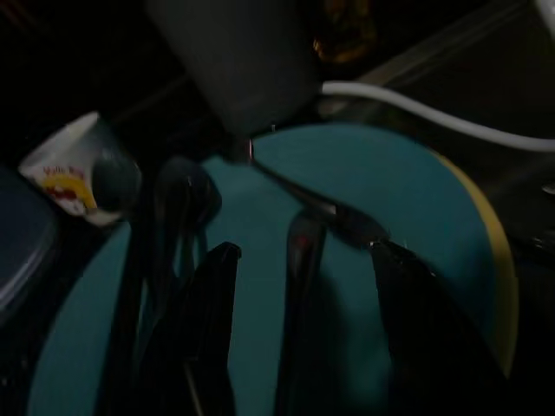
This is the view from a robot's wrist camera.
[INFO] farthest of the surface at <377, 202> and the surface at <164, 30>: The surface at <164, 30>.
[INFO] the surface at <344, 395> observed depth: 5in.
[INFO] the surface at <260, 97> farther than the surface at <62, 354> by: 5in.
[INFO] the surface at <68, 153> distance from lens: 12in.
